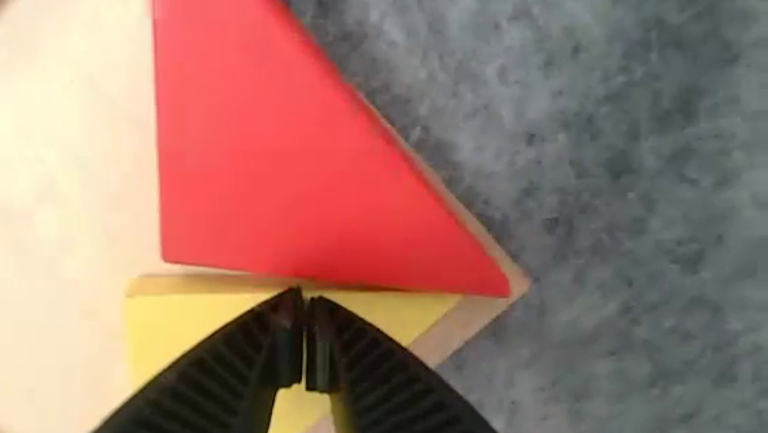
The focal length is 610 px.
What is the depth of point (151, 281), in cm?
12.5
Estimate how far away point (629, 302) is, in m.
0.14
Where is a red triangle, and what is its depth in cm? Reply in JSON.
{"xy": [271, 159], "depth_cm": 11.1}
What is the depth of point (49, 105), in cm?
11.4
